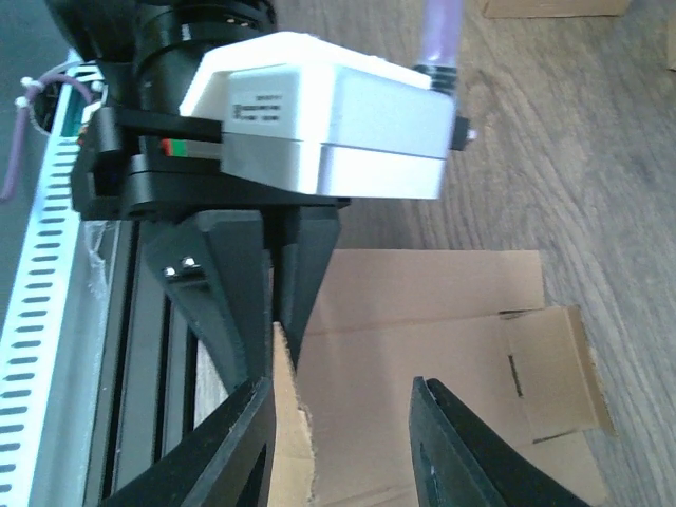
(1) Does the spot at pixel (264,165) appear deeper in the image than the spot at pixel (560,364)?
Solution: nope
(2) Find the depth of the spot at pixel (560,164). Use m. Digits only.
Solution: 0.40
(3) please estimate depth for the spot at pixel (427,486)
Use m. Digits only.
Solution: 0.08
